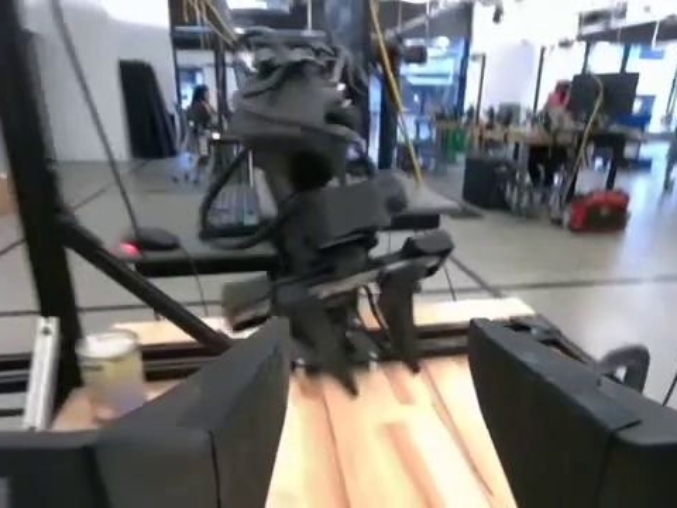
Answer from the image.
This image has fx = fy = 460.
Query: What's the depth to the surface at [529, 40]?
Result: 5.07 metres
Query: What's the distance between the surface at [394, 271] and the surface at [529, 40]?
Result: 5.69 metres
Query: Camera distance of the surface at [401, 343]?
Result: 0.36 metres
